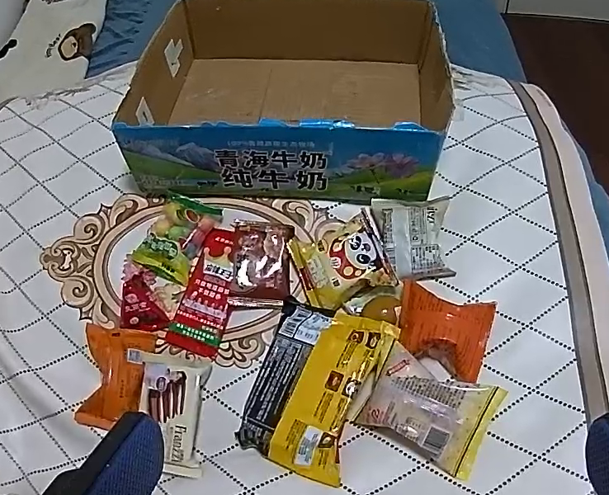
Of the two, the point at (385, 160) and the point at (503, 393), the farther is the point at (385, 160).
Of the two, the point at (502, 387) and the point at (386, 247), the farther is the point at (386, 247).
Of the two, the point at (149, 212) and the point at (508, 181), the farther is the point at (149, 212).
